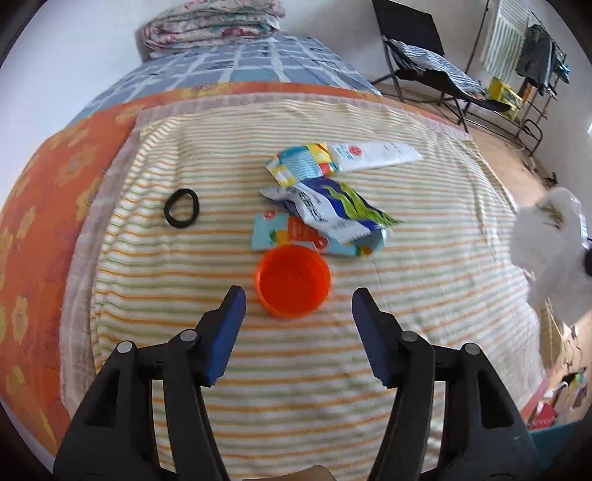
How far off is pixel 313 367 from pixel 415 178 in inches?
8.97

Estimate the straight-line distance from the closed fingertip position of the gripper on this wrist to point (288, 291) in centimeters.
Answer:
1.8

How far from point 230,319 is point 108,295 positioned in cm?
11.6

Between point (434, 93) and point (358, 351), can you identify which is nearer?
point (358, 351)

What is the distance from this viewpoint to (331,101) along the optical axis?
0.320 meters

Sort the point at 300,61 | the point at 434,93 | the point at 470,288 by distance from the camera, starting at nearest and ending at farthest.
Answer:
the point at 470,288 < the point at 300,61 < the point at 434,93

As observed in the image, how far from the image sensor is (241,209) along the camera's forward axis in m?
0.184

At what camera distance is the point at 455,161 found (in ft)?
0.931

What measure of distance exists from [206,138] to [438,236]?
274 mm

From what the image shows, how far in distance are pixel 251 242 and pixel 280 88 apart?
35.0 centimetres

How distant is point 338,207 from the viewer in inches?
6.26

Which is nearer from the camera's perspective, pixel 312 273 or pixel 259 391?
pixel 259 391

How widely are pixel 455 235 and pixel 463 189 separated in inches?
3.88

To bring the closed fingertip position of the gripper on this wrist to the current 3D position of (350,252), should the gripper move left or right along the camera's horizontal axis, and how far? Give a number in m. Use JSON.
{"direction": "right", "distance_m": 0.040}

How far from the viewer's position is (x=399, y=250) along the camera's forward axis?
18.0cm

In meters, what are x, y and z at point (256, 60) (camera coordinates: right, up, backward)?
(-0.135, 0.582, -0.593)

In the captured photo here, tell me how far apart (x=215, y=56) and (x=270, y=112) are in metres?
0.717

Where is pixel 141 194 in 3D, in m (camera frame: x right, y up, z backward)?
(-0.150, 0.038, -0.180)

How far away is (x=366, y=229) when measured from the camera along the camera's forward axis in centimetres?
13.6

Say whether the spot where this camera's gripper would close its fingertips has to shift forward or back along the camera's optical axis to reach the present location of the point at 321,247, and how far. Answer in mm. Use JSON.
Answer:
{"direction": "forward", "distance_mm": 35}

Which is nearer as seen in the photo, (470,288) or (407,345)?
(407,345)

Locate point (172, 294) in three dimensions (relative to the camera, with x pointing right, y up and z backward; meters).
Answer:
(-0.087, -0.043, -0.138)

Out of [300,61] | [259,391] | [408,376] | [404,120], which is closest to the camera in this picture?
[408,376]

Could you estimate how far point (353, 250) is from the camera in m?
0.168

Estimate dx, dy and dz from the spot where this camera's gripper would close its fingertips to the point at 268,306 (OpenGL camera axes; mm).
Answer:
(-18, -10, -5)

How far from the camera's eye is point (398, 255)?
0.583 ft

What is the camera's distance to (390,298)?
0.512ft
